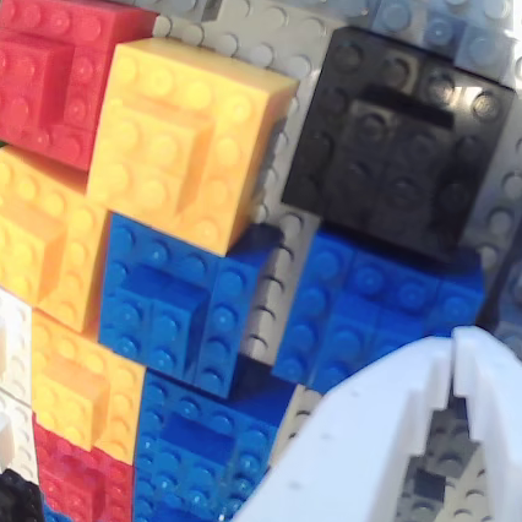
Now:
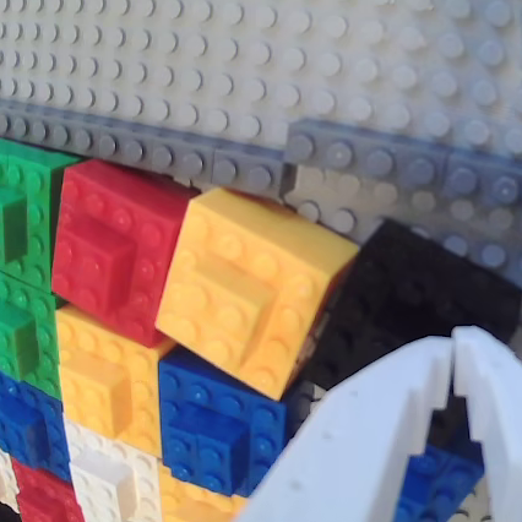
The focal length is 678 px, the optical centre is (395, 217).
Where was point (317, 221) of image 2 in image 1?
[234, 55]
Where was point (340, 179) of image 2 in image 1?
[264, 12]
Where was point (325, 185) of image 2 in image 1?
[247, 18]
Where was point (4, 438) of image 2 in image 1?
out of view
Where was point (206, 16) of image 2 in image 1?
out of view
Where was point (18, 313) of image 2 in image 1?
out of view
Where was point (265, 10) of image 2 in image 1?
out of view
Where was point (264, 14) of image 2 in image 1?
out of view
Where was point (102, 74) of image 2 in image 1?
out of view
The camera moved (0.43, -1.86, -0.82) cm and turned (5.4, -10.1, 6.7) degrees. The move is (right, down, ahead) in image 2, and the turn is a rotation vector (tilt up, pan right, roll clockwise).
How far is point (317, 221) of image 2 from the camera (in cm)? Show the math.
Match in image 1: (234, 55)
Lens distortion: too large to triangulate
Depth ~ 14.4 cm
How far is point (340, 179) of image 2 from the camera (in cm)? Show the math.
Match in image 1: (264, 12)
Lens distortion: too large to triangulate
Depth ~ 14.0 cm
